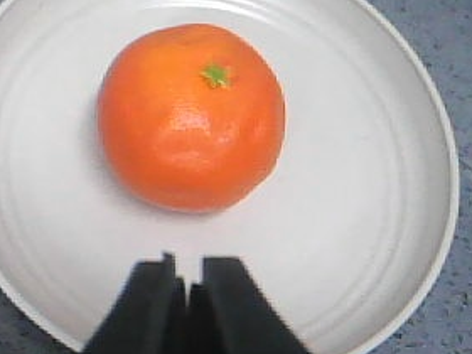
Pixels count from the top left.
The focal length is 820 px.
The 3D distance between the plate seen at (36, 211) and the orange seen at (189, 117) comes to 7.6 cm.
The true width of the orange is 6.9 cm.
